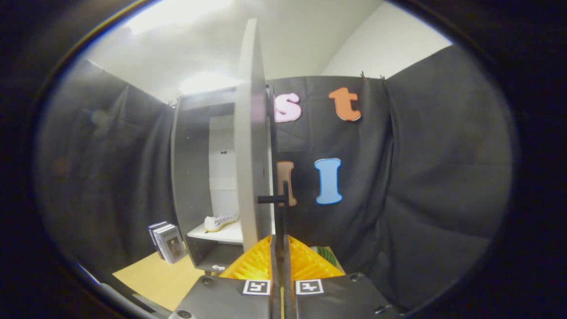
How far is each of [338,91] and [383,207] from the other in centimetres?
93.0

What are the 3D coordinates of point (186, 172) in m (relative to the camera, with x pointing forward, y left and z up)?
(0.569, 0.391, -0.052)

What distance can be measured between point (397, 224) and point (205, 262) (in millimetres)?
1040

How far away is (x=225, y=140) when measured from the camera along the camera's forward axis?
2.635 ft

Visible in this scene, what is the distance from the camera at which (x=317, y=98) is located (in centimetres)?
98.2

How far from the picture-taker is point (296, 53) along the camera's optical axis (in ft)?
6.430

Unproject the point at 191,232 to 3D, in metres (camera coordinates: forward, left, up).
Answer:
(0.496, 0.362, -0.319)

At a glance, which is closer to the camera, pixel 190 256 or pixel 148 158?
pixel 190 256

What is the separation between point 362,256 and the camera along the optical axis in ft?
2.927

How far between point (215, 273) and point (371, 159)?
108.4 centimetres

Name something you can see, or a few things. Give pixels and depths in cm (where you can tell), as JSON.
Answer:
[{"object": "thin black bar handle", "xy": [285, 210]}, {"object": "shoe cabinet", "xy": [190, 161], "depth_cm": 60.2}, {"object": "white shoe", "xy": [219, 221], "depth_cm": 56.6}, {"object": "tan table", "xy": [159, 279]}]

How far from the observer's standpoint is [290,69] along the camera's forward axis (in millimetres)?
2372

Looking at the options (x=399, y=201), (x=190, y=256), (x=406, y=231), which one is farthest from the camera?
(x=399, y=201)

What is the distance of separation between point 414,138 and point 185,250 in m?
1.520

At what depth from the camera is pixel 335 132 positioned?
953mm

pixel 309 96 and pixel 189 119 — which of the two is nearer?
pixel 189 119

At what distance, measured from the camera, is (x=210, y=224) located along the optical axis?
0.526 m

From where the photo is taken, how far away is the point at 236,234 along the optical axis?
526 mm
